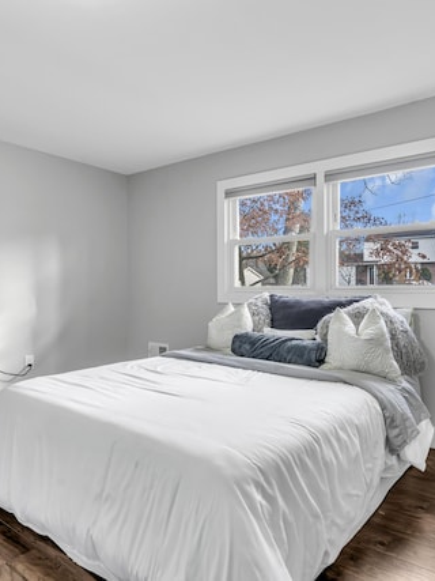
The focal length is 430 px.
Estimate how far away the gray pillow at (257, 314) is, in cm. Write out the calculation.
Edges: (259, 293), (259, 332)
Actual size ≈ 29.5 cm
Apparent size = 332 − 293 = 39 px
Distance from the camera = focal length × actual size ÷ apparent size = 430 × 29.5 ÷ 39 = 325.3 cm
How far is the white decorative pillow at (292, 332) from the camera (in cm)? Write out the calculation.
Edges: (263, 332), (316, 334)
Actual size ≈ 37.3 cm
Apparent size = √((316 − 263)² + (334 − 332)²) = 53 px
Distance from the camera = focal length × actual size ÷ apparent size = 430 × 37.3 ÷ 53 = 302.6 cm
